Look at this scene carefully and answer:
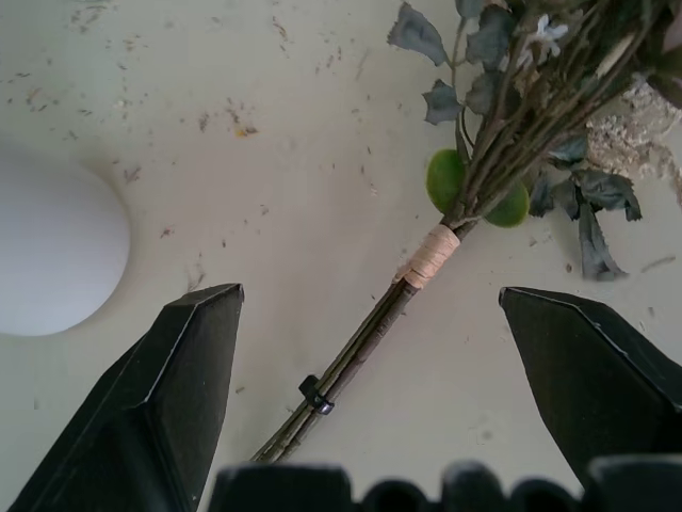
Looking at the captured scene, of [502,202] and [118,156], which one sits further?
[118,156]

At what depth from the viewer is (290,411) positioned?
0.606 ft

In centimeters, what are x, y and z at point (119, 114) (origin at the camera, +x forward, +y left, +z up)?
(22.0, 11.5, 7.4)

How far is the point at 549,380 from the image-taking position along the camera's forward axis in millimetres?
84

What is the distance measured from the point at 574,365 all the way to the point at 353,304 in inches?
4.75

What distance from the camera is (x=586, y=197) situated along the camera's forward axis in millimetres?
175

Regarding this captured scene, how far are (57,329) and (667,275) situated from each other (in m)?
0.277

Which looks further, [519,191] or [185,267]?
[185,267]

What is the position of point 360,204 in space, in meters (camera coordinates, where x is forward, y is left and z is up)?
(0.200, -0.011, 0.024)

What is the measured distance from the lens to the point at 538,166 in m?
0.181

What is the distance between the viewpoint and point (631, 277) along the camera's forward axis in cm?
18.5

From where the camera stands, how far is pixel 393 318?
17.2 cm

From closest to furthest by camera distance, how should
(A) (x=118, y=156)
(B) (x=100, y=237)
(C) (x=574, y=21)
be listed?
(C) (x=574, y=21) → (B) (x=100, y=237) → (A) (x=118, y=156)

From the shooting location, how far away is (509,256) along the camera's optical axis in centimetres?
19.0

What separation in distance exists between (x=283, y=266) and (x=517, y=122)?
0.116 meters

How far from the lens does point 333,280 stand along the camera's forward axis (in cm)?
19.4

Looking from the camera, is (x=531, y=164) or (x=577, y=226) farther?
(x=577, y=226)

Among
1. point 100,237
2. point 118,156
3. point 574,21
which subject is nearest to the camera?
point 574,21

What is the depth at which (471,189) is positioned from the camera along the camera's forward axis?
0.530ft

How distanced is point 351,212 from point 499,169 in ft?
0.226

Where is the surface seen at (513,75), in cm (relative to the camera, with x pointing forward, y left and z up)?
(15.9, -6.7, 6.8)

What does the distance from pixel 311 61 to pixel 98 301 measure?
15.7 cm

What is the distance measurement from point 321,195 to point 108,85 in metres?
0.133
